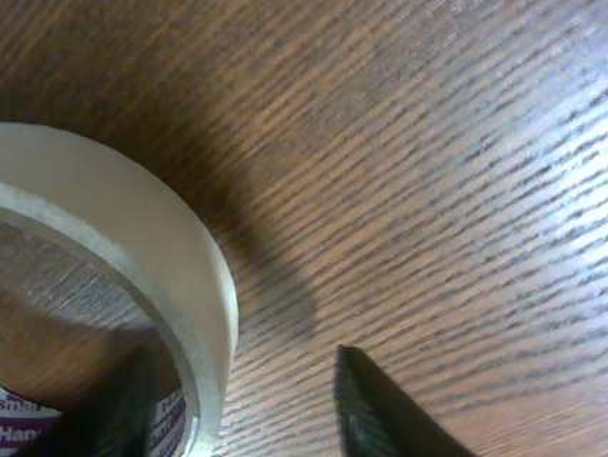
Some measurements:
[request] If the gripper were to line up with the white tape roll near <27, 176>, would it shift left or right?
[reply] left
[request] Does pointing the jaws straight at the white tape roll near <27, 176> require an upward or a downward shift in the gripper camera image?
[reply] up
